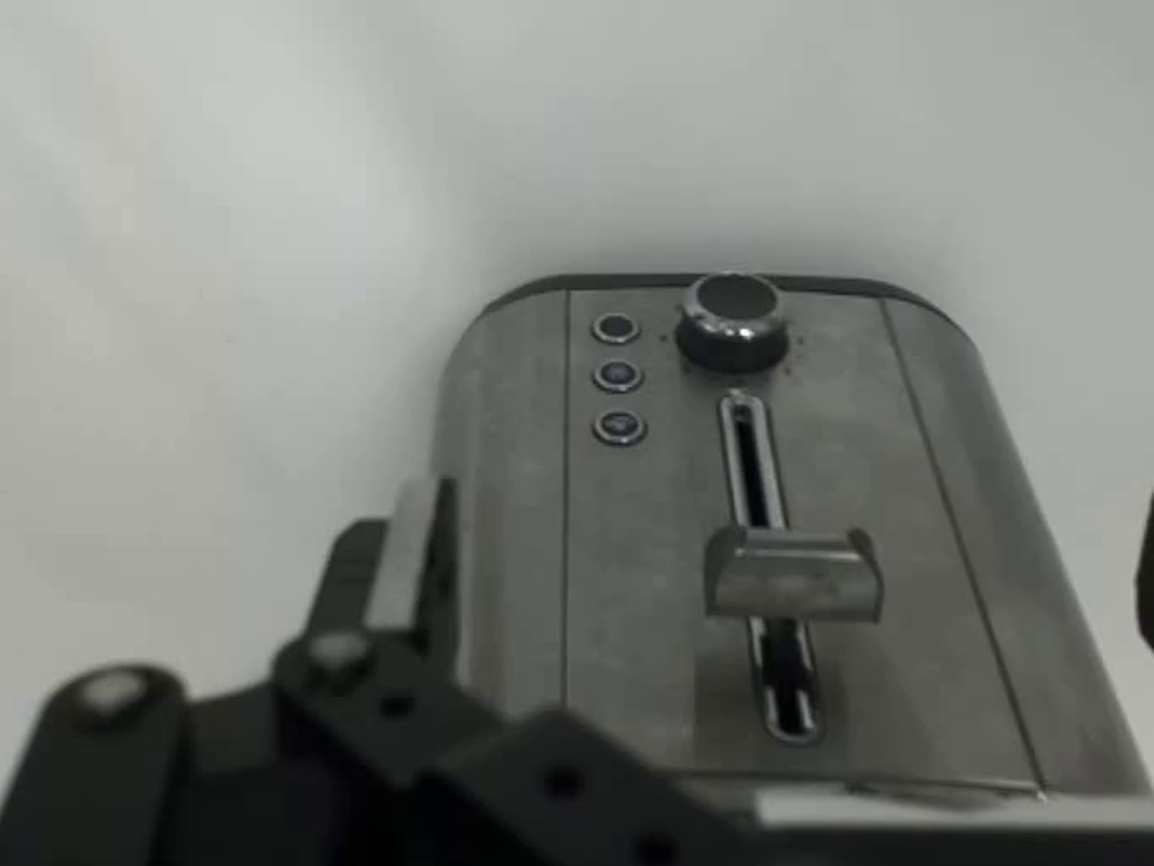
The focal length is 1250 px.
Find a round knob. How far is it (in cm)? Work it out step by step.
Position in the image: (735, 343)
Edge pixels: (680, 323), (784, 323)
Size in pixels = 784 - 680 = 104 px
Physical size ≈ 2.3 cm
Depth = focal length * physical size / size in pixels = 1250 * 2.3 / 104 = 27.6 cm
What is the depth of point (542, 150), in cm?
32.5
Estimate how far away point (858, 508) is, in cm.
25.1
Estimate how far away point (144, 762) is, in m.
0.099
